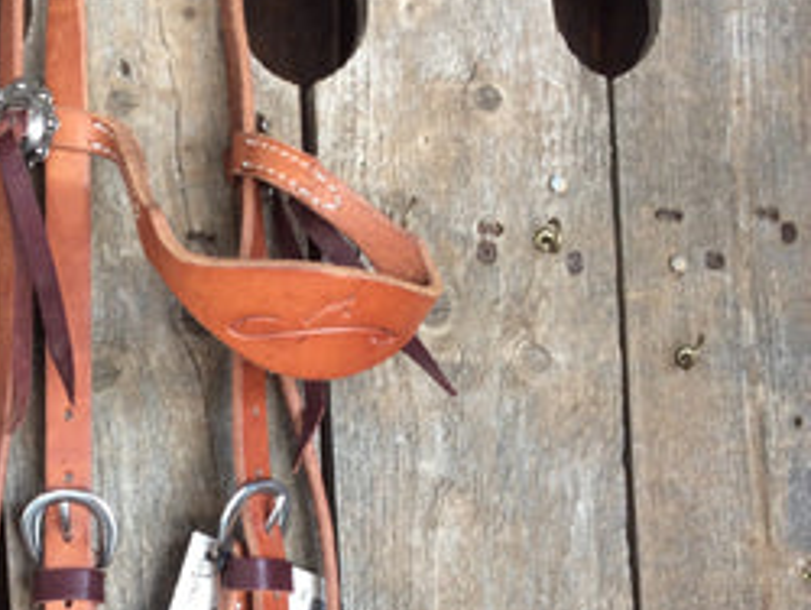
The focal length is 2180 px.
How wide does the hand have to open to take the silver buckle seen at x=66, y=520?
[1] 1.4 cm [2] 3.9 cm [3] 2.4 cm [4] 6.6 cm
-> [2] 3.9 cm
